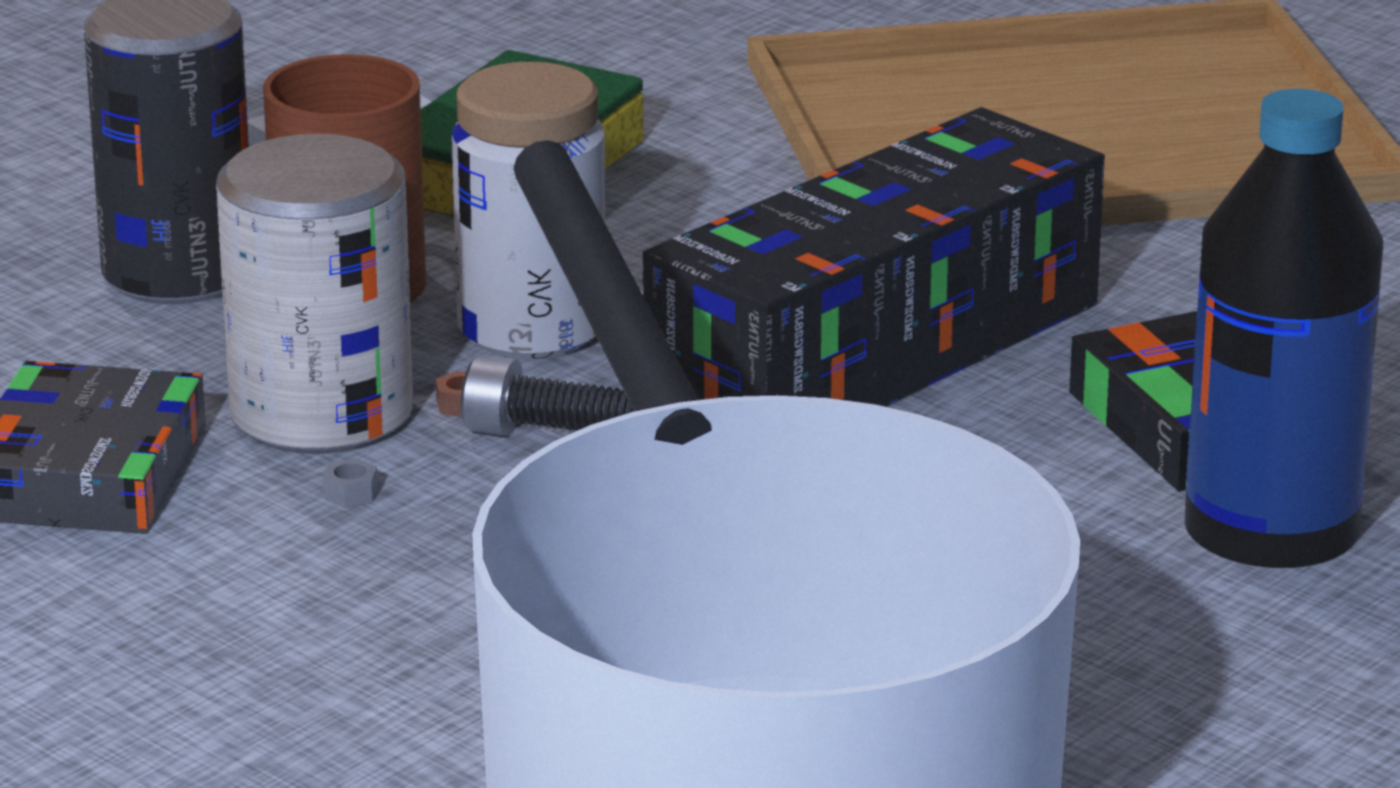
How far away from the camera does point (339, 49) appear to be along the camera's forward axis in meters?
2.040

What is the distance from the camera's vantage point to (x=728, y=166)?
6.299ft

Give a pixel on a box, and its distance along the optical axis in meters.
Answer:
(95, 444), 1.629 meters

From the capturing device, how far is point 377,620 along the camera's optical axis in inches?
61.47

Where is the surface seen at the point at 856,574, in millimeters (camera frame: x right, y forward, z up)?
(56, 1495, -64)

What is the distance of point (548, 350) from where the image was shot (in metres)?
1.742

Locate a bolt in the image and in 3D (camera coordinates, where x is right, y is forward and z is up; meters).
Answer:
(531, 399), at (-0.067, 1.675, -0.002)

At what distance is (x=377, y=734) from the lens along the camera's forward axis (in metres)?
1.491

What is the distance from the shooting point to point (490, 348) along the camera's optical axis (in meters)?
1.747

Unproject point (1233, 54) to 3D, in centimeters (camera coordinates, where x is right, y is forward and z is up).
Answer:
(25.7, 202.8, 16.4)

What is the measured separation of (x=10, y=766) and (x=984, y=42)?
745 millimetres

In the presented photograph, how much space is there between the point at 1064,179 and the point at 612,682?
0.504m

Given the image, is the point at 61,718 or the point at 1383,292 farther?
the point at 1383,292

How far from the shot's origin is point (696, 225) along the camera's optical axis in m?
1.864

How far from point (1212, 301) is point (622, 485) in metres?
0.248

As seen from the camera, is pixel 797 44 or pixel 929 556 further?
pixel 797 44

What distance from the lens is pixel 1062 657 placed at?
4.476ft

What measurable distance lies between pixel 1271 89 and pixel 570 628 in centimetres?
64.6

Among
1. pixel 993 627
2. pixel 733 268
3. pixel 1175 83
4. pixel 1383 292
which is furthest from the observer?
pixel 1175 83
